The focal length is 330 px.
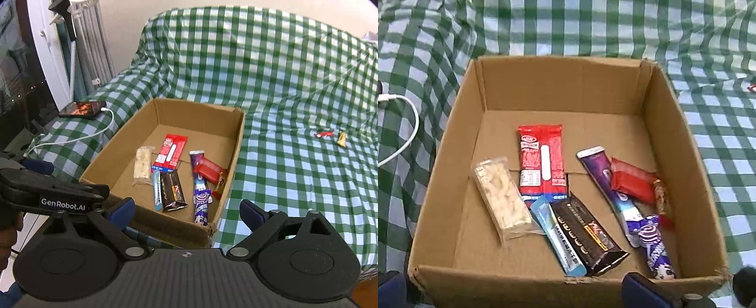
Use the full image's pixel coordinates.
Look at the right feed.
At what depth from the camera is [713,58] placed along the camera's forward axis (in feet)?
2.319

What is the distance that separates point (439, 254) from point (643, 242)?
21.8 centimetres

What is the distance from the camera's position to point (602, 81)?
1.619 ft

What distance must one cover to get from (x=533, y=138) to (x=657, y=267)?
9.59 inches

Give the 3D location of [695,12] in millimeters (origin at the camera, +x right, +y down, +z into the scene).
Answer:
(310, -334, 694)

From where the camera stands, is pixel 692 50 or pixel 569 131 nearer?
pixel 569 131

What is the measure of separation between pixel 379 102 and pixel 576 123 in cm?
28.8

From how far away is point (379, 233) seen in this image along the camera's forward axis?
0.287 meters

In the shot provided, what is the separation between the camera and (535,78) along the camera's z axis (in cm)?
49.0

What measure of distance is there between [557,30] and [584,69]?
0.273m

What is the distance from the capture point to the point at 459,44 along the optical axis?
62.0 cm

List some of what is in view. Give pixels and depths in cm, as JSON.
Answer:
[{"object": "cardboard box", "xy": [572, 186], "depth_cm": 43.2}]

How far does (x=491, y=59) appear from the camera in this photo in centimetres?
46.5

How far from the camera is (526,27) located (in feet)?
2.284

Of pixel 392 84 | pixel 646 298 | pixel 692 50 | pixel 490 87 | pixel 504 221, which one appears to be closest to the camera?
pixel 646 298

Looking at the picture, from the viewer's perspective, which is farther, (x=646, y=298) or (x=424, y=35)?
(x=424, y=35)

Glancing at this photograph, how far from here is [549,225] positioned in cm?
36.9

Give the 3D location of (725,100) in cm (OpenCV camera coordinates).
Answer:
(32.8, -11.5, 62.3)
